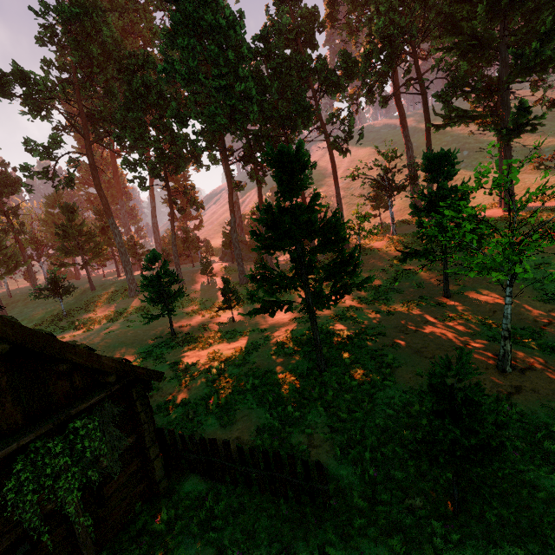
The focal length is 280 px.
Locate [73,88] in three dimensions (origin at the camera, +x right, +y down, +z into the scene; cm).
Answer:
(-2243, -2072, 3048)

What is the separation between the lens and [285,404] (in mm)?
10109

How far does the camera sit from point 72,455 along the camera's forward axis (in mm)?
6230

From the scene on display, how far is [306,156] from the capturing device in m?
9.61

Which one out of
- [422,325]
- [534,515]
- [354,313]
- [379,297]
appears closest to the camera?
[534,515]

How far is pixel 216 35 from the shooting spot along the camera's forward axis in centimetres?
2481

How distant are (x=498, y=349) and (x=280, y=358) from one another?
931 cm

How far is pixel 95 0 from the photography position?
29.4m

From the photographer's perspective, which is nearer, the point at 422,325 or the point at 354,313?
the point at 422,325

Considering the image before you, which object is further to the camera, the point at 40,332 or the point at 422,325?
the point at 422,325

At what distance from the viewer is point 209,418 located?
10.4m

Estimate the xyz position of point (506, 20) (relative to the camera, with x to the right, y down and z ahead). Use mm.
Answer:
(18605, -20935, 22594)

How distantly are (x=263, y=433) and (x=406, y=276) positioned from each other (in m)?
17.3

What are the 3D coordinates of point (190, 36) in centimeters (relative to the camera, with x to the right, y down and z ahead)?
(-793, -2191, 2527)

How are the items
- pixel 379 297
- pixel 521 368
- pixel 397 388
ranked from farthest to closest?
pixel 379 297 → pixel 521 368 → pixel 397 388

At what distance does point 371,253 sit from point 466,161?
114ft

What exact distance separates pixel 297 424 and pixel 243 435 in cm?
190

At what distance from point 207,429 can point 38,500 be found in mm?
4945

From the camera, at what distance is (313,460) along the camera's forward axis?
7.83 m

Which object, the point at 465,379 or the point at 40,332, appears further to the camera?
the point at 40,332

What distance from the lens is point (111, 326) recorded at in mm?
24141

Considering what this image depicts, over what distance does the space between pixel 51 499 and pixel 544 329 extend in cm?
1832

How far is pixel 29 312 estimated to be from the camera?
3372cm
